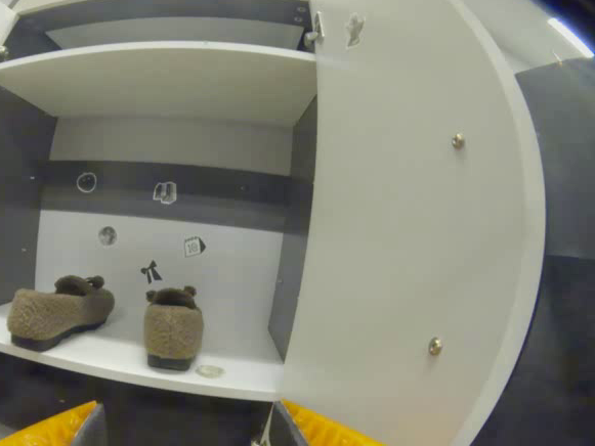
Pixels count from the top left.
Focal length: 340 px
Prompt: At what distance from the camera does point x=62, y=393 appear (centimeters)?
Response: Approximately 42 centimeters

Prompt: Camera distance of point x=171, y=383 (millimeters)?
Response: Approximately 317 millimeters

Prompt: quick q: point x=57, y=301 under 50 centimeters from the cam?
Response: Yes

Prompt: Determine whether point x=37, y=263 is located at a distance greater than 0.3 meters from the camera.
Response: Yes

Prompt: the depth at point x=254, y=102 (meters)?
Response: Approximately 0.55 meters

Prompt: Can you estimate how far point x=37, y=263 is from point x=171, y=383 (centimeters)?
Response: Approximately 47 centimeters

